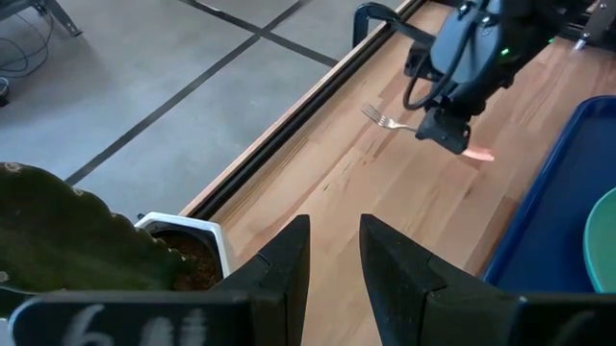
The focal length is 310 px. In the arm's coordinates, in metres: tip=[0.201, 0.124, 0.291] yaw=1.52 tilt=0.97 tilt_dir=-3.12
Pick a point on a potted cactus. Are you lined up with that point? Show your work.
Potted cactus: at (73, 246)
Going straight down, the gripper lands at: (348, 344)
Error right in the image ≈ -0.144 m
Error up in the image ≈ 0.018 m
Image right, in the arm's axes = (cos(yaw), sin(yaw)) = (cos(1.52), sin(1.52)) = (0.051, 0.999)
Image up, in the arm's axes = (-sin(yaw), cos(yaw)) = (-0.999, 0.051)
Move = error right × image right + error up × image up = -0.144 × (0.051, 0.999) + 0.018 × (-0.999, 0.051) = (-0.025, -0.143) m
New position = tip + move = (0.201, 0.124) + (-0.025, -0.143) = (0.176, -0.019) m
Length of the move = √((-0.025)² + (-0.143)²) = 0.145 m
Lined up (within 0.02 m)? 0.145 ≥ 0.02, so no
